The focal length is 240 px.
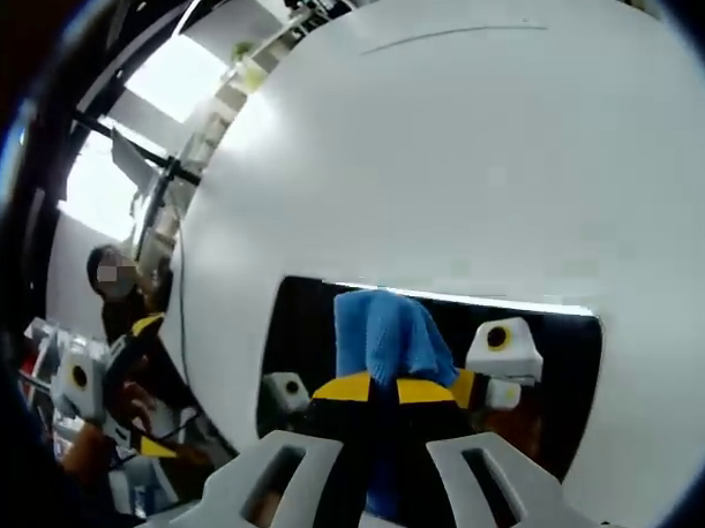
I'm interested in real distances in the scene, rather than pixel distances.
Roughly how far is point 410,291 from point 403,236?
0.037m

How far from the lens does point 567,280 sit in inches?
3.59

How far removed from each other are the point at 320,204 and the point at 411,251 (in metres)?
0.101

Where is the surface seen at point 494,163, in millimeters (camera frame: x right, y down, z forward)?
(93, -68, 132)

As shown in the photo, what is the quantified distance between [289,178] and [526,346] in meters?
0.265

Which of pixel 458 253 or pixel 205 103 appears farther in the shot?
pixel 205 103

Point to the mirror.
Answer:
[302,329]

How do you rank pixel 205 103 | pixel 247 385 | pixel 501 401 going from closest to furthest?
1. pixel 501 401
2. pixel 247 385
3. pixel 205 103

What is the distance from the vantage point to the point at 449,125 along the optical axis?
0.161 metres

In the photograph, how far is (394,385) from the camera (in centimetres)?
9.3

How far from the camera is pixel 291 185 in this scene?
9.78 inches

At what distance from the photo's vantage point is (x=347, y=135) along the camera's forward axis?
22.4 cm

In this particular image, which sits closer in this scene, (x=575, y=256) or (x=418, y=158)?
(x=575, y=256)

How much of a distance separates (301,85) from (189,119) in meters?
4.561

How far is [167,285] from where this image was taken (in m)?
0.430

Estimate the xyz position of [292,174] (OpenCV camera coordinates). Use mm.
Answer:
(-68, -100, 255)

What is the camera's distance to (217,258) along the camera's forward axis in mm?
306

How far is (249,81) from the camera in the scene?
9.033 ft
